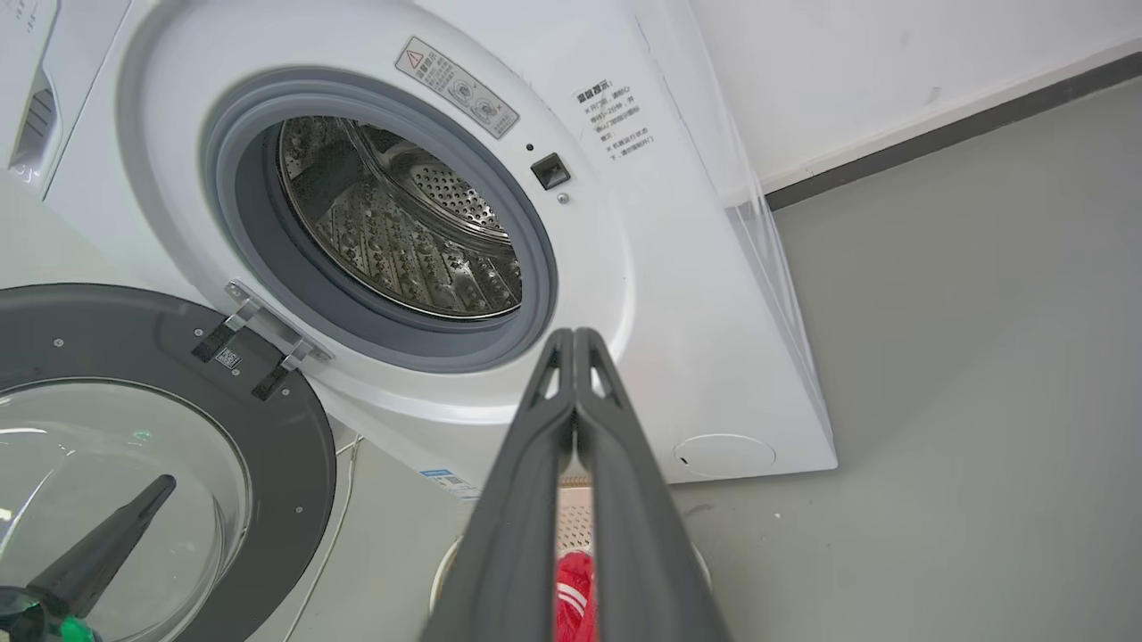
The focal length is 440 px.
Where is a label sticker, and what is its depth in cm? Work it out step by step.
Location: (422, 61)
Opposite edges: (403, 49), (511, 126)
Span in pixels = √((511 − 403)² + (126 − 49)²) = 133 px
Real span ≈ 8.2 cm
Distance from the camera = focal length × real span ÷ span in pixels = 440 × 8.2 ÷ 133 = 27.1 cm
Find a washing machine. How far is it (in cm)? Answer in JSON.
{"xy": [426, 179], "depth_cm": 80.7}
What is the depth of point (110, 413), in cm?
42.5
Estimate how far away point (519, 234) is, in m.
0.362
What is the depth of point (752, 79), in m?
0.768
